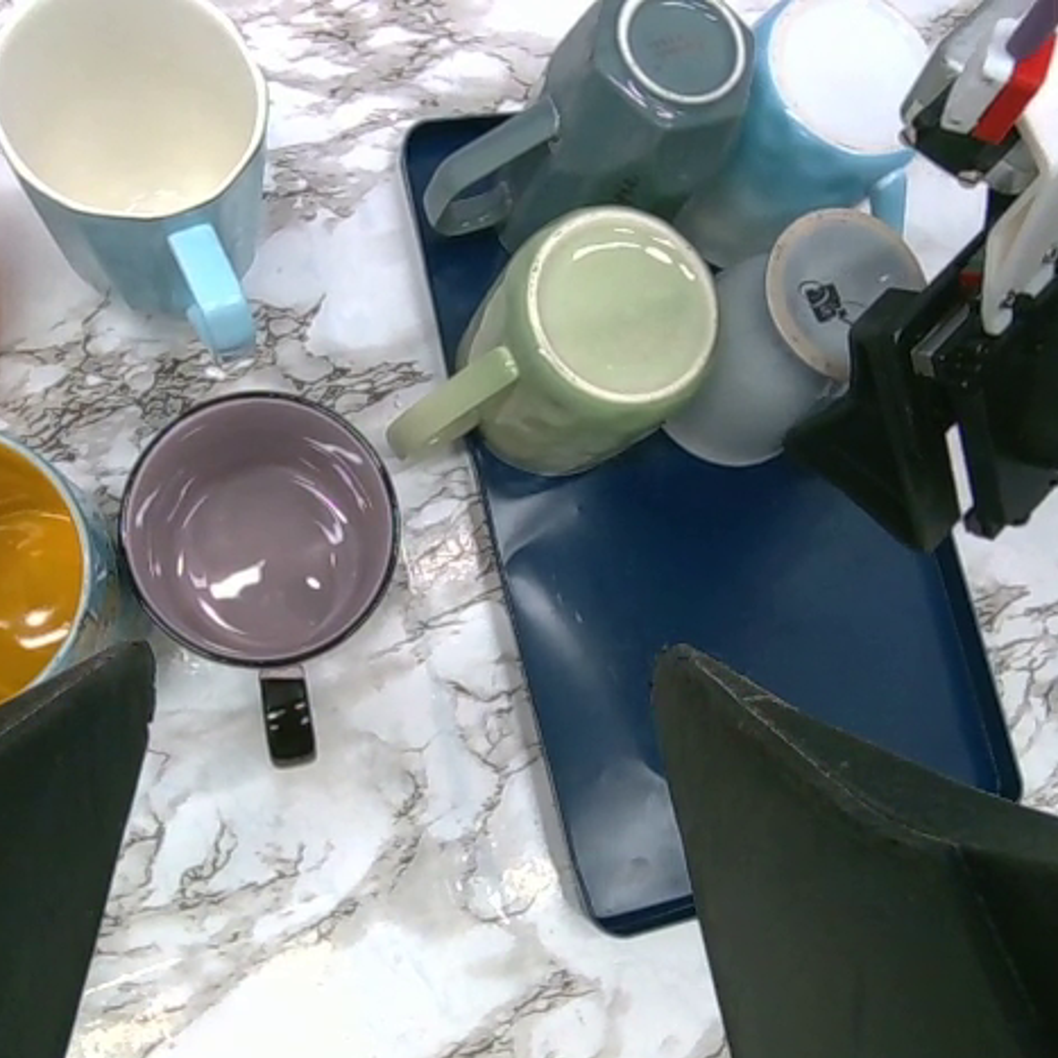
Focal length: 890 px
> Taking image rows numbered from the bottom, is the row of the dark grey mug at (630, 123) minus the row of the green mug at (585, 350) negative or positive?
positive
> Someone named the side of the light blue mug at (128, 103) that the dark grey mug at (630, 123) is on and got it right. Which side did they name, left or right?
right
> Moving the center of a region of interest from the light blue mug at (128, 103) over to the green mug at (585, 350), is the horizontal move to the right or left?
right
